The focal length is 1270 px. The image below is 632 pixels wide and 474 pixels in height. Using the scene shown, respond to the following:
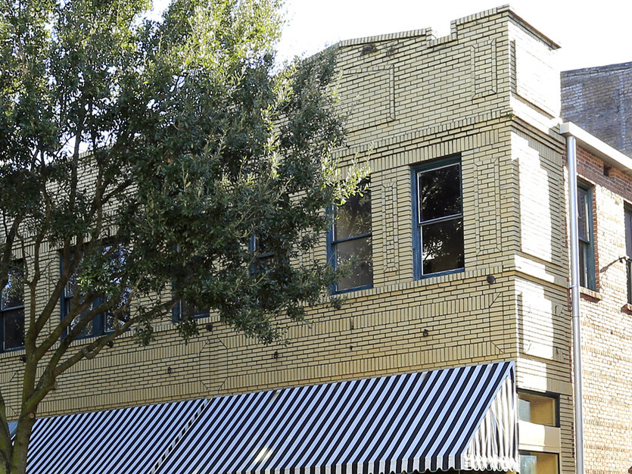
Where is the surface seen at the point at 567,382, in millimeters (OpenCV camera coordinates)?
(3939, 2300, 20118)

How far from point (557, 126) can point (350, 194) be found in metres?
3.63

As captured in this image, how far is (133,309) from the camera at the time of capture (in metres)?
22.9

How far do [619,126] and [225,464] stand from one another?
19.5 m

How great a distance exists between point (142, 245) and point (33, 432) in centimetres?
876

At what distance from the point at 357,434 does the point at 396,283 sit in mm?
2720

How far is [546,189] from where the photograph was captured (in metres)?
20.3

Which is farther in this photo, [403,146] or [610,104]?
[610,104]

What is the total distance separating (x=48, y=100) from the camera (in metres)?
16.8

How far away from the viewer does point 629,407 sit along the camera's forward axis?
21838mm

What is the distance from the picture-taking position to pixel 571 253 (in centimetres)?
2035

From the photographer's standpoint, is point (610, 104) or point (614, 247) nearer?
point (614, 247)

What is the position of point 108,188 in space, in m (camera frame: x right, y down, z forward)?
(-3.54, -0.82, 21.49)

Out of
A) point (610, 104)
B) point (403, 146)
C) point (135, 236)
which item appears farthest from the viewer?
point (610, 104)

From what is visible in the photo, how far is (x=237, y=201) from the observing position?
1695 centimetres

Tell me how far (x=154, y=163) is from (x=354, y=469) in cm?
508

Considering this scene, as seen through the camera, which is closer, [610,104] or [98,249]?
[98,249]

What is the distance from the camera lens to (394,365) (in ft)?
64.7

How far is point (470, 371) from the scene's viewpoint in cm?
1878

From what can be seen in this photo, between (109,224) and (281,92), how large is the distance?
3.52 metres

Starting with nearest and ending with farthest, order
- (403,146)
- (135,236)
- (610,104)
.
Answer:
(135,236) < (403,146) < (610,104)

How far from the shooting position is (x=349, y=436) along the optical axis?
18.5 meters

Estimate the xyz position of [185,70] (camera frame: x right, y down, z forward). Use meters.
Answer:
(-1.80, -2.28, 17.48)
